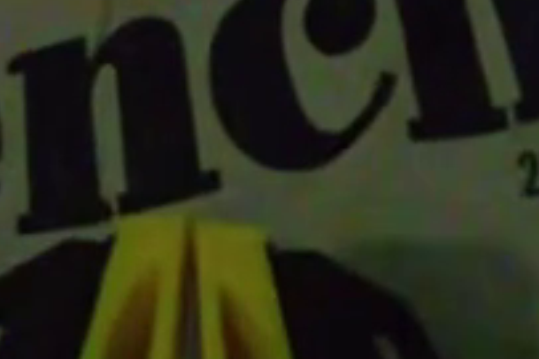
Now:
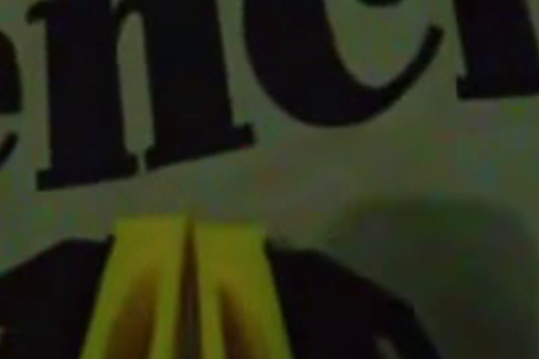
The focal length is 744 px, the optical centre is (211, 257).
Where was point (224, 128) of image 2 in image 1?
[192, 175]
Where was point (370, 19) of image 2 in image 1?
[327, 67]
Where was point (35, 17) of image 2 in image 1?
[15, 69]
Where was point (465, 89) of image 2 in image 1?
[418, 131]
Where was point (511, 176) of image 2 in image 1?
[462, 213]
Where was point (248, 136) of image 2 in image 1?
[214, 182]
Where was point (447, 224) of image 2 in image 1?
[402, 261]
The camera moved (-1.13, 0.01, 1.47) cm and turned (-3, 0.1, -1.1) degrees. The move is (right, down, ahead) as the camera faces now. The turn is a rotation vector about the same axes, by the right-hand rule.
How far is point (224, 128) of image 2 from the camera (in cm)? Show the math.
In image 1: (192, 175)
Lens distortion: small
Corrected for the turn = (192, 175) rotated by (3, -0.1, 1.1) degrees = (193, 135)
Shift in x = 193 - 224 = -31 px
Pixels from centre = 193 - 211 = -18 px
Depth = (focal length * move right - pixels from centre * move ahead) / shift = (744 * (-1.13) - (-18) * 1.47) / (-31) = (-840.72 - (-26.46)) / (-31) = -814.26 / (-31) = 26.3 cm
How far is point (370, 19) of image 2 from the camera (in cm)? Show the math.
In image 1: (327, 67)
Lens distortion: too large to triangulate
Depth by eye: about 25.1 cm
